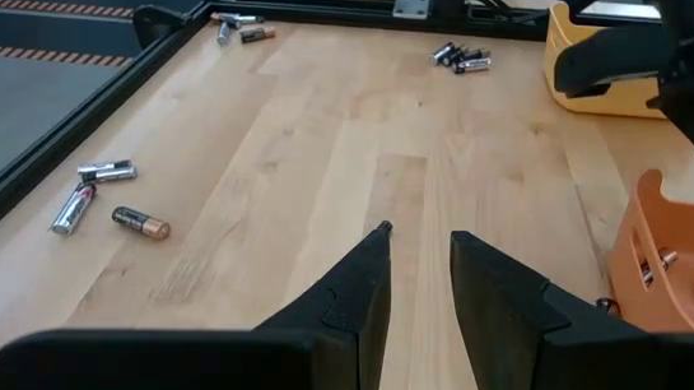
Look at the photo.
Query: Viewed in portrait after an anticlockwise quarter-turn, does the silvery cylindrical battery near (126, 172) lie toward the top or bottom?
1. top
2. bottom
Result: 2. bottom
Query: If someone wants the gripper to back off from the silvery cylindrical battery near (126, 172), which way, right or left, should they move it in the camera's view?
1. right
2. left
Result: 1. right
